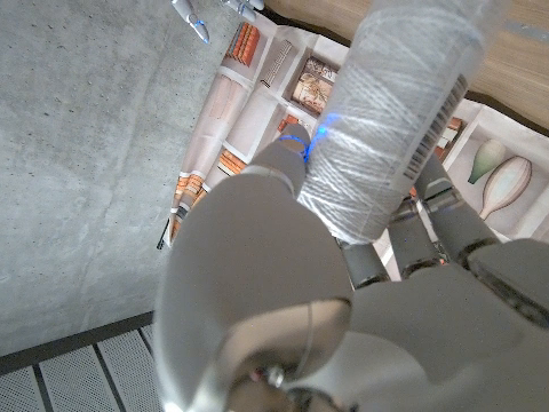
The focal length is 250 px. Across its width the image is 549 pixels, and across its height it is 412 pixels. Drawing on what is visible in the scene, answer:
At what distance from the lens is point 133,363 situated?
1.312m

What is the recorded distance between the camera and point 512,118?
1.413ft

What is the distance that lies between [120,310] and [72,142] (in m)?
0.880

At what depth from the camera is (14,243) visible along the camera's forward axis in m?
0.952

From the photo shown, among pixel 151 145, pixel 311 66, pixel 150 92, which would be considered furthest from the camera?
pixel 151 145

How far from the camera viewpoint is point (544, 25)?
0.254 metres

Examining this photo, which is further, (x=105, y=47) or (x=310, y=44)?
(x=105, y=47)

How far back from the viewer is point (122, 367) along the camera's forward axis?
127.6 centimetres

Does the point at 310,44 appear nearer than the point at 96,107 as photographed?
Yes

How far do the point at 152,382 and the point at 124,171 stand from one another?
92.5 centimetres

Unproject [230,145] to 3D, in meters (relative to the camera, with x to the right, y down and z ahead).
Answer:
(-0.137, -0.180, 0.876)

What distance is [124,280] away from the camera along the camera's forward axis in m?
1.338

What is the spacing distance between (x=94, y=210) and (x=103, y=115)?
1.119 feet

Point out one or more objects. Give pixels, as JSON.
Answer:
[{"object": "string", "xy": [395, 109]}]

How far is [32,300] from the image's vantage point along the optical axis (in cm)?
109.6

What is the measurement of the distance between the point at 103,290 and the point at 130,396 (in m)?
0.454

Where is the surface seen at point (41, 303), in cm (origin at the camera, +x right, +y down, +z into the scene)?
(-90.3, 36.0, 113.0)

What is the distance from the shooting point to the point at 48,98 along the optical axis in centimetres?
81.4
